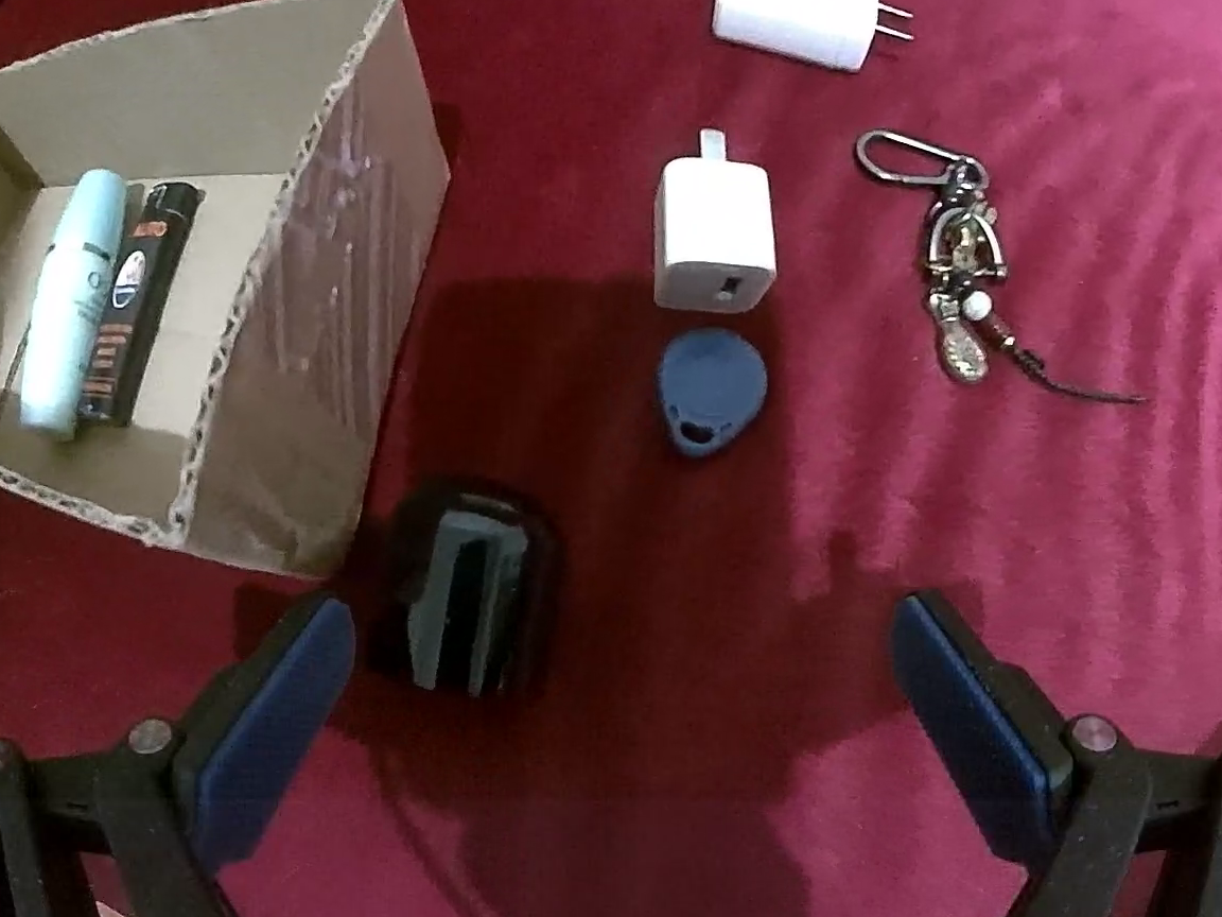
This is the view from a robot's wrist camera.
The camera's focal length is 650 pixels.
Making a two-panel strip of the keychain and the blue fob arranged as they are in the photo, which panel goes on the right, the blue fob or the keychain? The keychain.
If I poke the right side of the blue fob, as seen in the image, does it move closer to the keychain? No.
